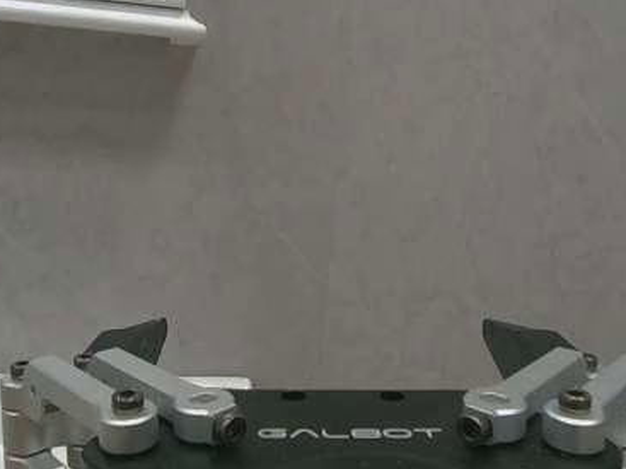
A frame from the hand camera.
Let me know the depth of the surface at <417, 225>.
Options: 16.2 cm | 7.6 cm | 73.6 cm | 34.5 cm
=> 73.6 cm
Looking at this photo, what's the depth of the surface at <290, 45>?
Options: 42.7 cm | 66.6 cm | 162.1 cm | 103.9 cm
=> 66.6 cm
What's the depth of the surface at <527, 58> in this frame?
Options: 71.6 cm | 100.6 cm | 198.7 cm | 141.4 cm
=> 71.6 cm
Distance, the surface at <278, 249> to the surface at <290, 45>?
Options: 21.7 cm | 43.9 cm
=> 21.7 cm
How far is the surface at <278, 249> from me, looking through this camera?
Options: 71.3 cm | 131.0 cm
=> 71.3 cm
